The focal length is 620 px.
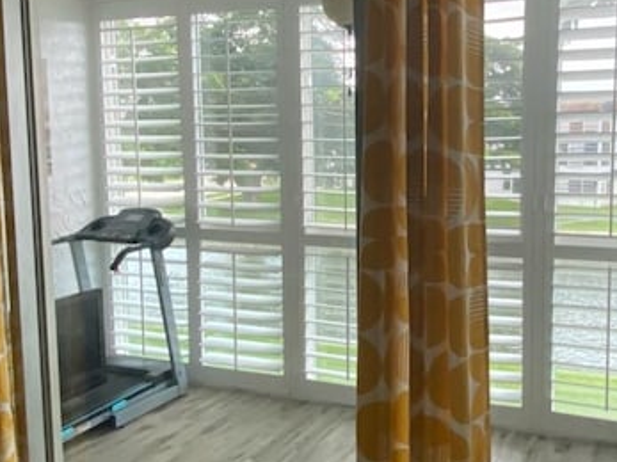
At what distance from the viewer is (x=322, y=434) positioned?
318cm

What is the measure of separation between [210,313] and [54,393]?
1643mm

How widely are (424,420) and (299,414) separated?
2225 millimetres

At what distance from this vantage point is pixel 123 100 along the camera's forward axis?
12.8ft

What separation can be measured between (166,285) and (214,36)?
1.47 metres

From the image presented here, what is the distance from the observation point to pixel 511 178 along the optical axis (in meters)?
2.86

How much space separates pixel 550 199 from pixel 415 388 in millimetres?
1806

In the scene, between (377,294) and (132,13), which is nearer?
(377,294)

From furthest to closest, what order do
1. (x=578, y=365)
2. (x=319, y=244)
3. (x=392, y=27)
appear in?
1. (x=319, y=244)
2. (x=578, y=365)
3. (x=392, y=27)

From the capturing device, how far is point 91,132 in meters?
4.02

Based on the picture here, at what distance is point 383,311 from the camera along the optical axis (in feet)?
4.29

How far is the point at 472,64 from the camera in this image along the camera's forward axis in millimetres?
1240

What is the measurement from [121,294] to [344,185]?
1612 mm

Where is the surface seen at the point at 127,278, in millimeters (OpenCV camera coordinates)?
(-1067, 281, 3955)

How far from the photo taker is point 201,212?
378cm

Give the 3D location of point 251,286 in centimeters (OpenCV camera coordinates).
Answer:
(-31, 32, 362)

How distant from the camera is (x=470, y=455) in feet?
4.25

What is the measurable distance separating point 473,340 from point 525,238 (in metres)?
1.74

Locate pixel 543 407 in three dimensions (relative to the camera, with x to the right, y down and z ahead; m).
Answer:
(1.14, 0.86, 2.91)

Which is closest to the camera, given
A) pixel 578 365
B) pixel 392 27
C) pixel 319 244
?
pixel 392 27

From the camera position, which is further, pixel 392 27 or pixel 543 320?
pixel 543 320

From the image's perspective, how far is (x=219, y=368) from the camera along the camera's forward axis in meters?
3.84

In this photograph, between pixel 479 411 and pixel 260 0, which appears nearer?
pixel 479 411
